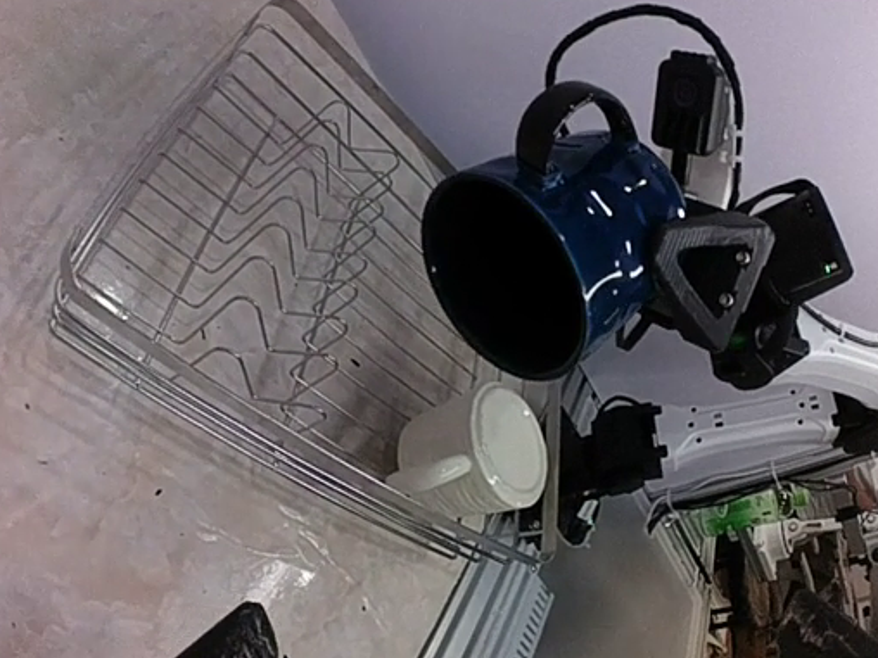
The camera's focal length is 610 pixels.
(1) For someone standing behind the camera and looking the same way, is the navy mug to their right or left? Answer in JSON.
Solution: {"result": "right"}
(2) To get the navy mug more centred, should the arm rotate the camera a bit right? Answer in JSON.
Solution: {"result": "yes"}
